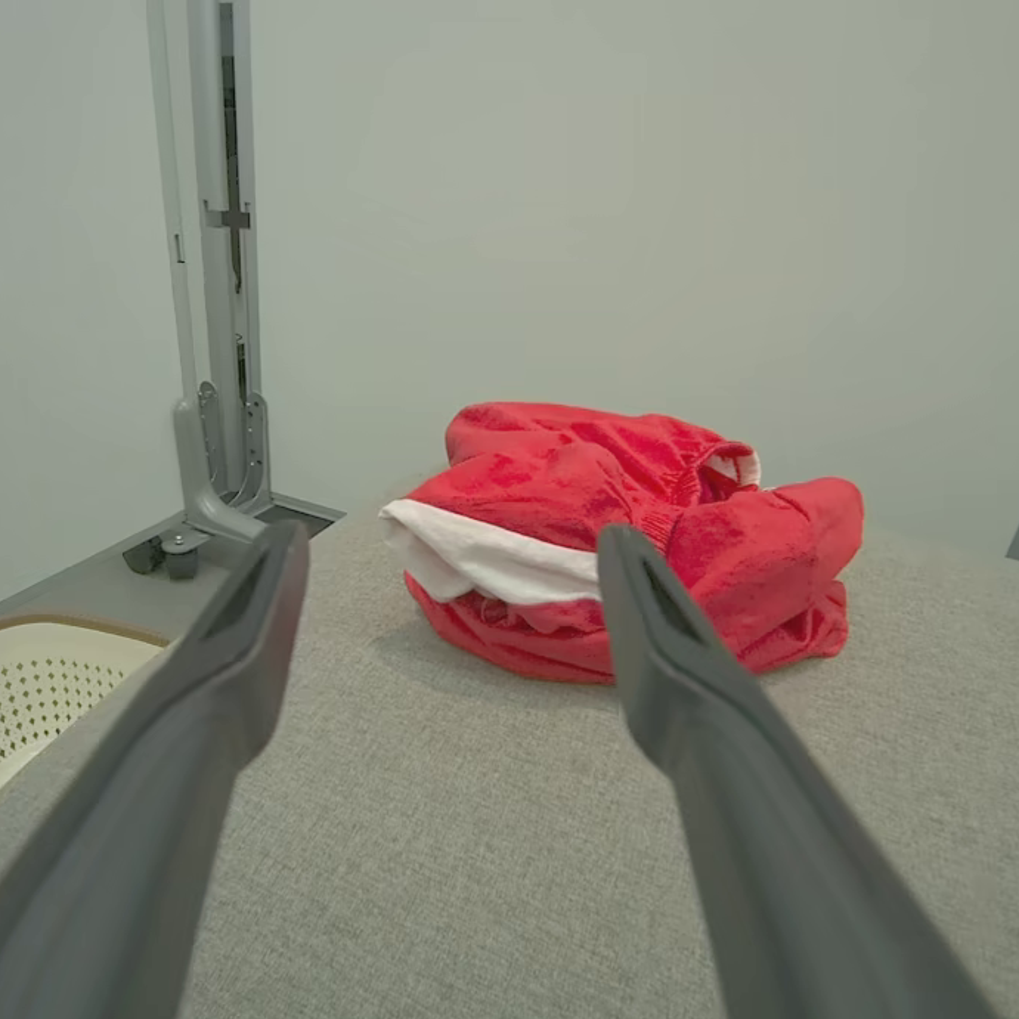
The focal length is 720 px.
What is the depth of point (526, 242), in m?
0.846
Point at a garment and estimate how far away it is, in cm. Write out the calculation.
Position in the image: (564, 470)
Opposite edges: (384, 525), (839, 569)
Size in the image = √((839 − 384)² + (569 − 525)²) = 457 px
Physical size ≈ 20.4 cm
Depth = focal length × physical size ÷ size in the image = 720 × 20.4 ÷ 457 = 32.1 cm
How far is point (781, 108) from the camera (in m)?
0.691
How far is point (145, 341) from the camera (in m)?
0.940
